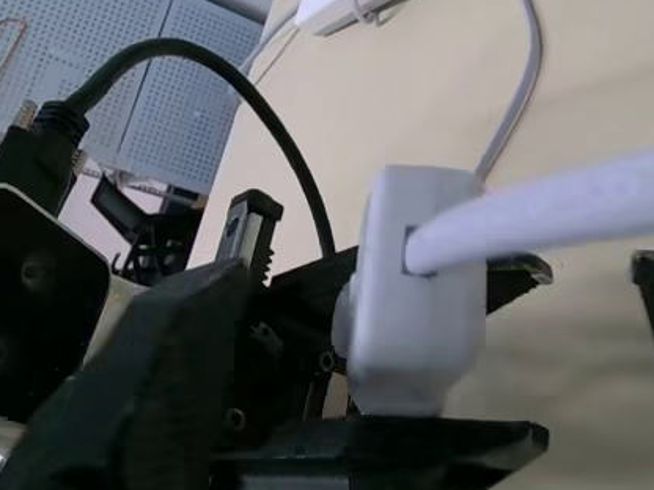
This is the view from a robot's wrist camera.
Input: Can you tell how far the switch at pixel x=412, y=291 is from the camera in millimeters? Roughly is fine. Don't use digits.
Output: Eighty-four millimetres
Input: Distance of the surface at x=653, y=129 relative to the switch at pixel x=412, y=291 in millimeters? Roughly is fine. Don't use digits.
Output: One hundred forty-two millimetres
Input: I want the one farther from the camera, the surface at x=11, y=402 or the surface at x=653, y=129.
Output: The surface at x=653, y=129
Input: Check which of the surface at x=33, y=149 and the surface at x=384, y=35 is farther from the camera.
Output: The surface at x=384, y=35
Input: Of the surface at x=469, y=335 and the surface at x=577, y=65, which one is farther from the camera?
Output: The surface at x=577, y=65
Input: For this image, determine the depth of the surface at x=0, y=270. Answer in millimeters. Roughly is fine. Don't use digits.
Output: One hundred twenty-six millimetres
Input: Judging from the image, how far is the surface at x=11, y=402 from the surface at x=33, y=149 in millimeters? Roughly is fine. Don't use digits.
Output: Sixty millimetres
Input: Could you work out the distance between the surface at x=469, y=335 and the surface at x=384, y=35 in millimeters? Roughly is fine. Don't use digits.
Output: Three hundred fifty-five millimetres
